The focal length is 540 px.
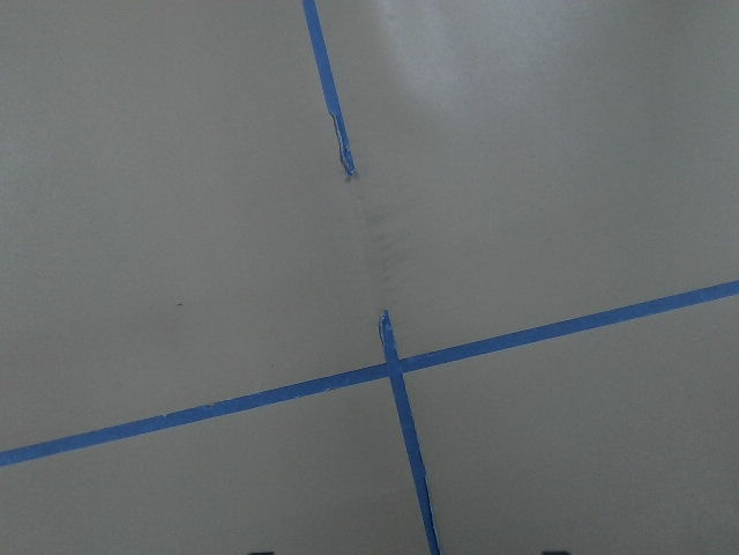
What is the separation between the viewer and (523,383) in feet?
1.271

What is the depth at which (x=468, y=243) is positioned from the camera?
15.86 inches

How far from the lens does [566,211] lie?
0.405m

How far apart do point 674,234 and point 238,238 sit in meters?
0.328

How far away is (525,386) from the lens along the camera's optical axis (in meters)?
0.387

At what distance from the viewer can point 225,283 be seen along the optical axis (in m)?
0.401

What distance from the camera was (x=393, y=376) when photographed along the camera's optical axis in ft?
1.277

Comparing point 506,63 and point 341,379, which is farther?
point 506,63

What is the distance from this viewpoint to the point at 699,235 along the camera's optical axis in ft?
1.316

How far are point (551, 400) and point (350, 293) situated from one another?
0.164m

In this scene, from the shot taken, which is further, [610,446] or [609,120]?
[609,120]

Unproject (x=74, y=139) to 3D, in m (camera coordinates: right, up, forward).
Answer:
(-0.231, 0.111, 0.419)

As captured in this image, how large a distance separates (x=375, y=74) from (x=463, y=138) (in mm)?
86

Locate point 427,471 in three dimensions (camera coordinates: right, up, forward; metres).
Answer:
(0.041, -0.134, 0.380)

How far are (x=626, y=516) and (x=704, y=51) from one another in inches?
14.14

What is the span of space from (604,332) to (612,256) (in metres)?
0.057

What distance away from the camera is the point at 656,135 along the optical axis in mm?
413

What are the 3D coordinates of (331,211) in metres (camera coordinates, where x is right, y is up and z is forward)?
(-0.029, 0.053, 0.408)

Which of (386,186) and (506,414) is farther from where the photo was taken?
(386,186)

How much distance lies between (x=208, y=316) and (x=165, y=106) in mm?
170

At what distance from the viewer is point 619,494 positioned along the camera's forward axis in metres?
0.376
